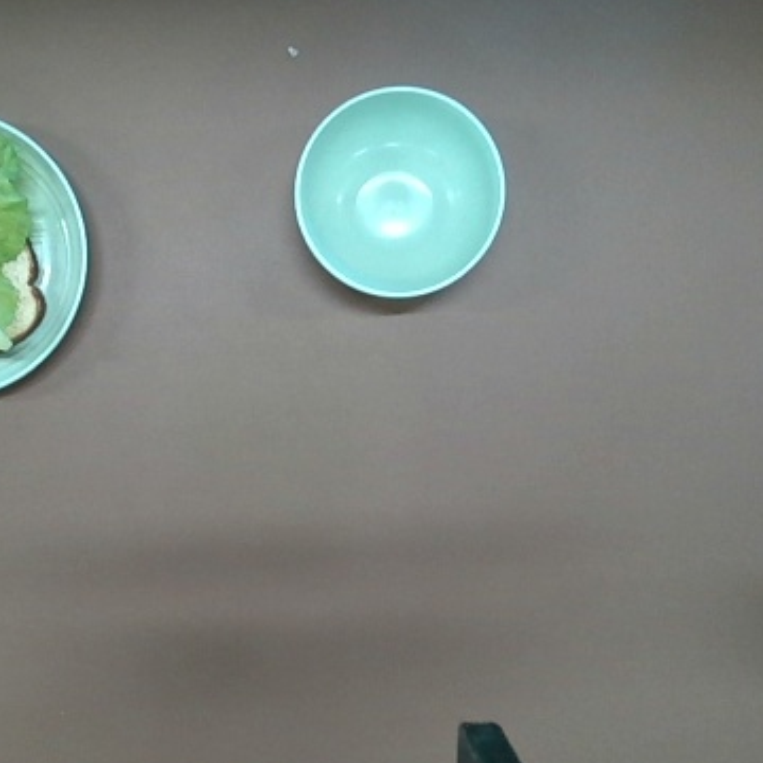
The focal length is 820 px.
The span of the green bowl seen at <401, 187> from edge to edge is 13.8 centimetres.
The depth at the green bowl seen at <401, 187> is 56.9 centimetres.
